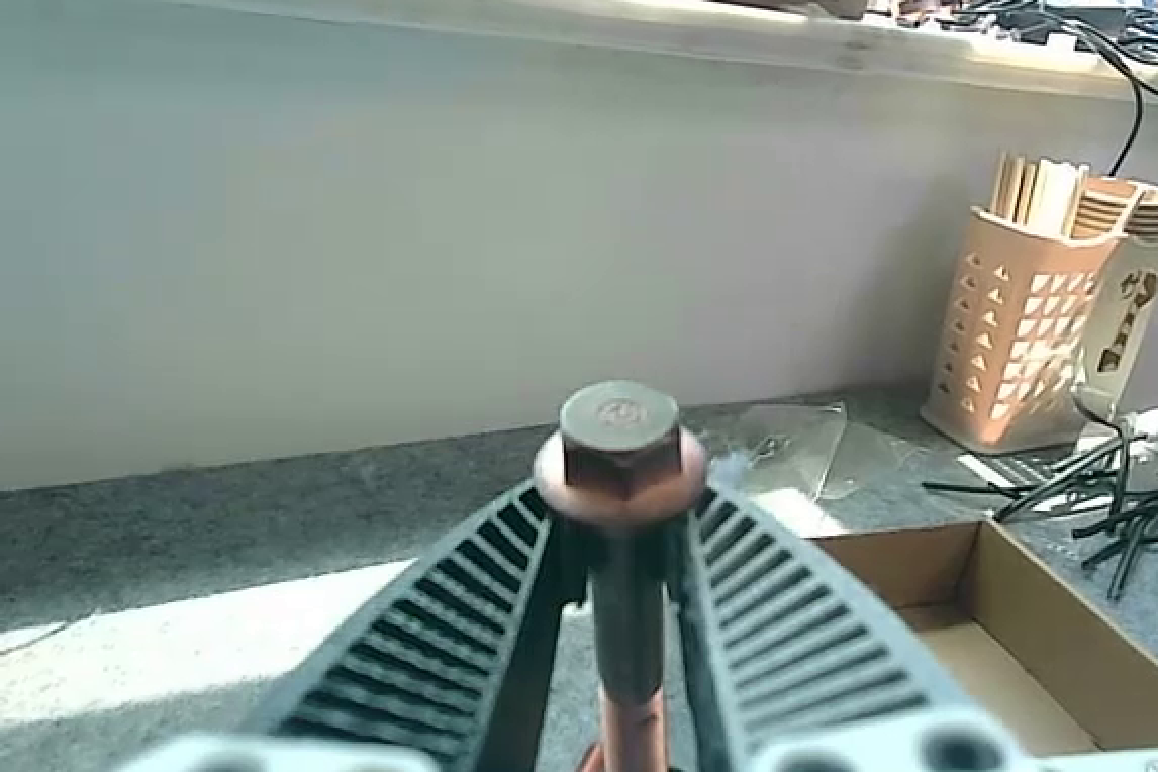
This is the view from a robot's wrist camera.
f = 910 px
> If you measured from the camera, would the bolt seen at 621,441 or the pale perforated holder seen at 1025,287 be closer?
bolt
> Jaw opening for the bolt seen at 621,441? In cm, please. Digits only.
1.6
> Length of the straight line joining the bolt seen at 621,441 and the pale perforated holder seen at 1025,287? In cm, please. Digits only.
53.8
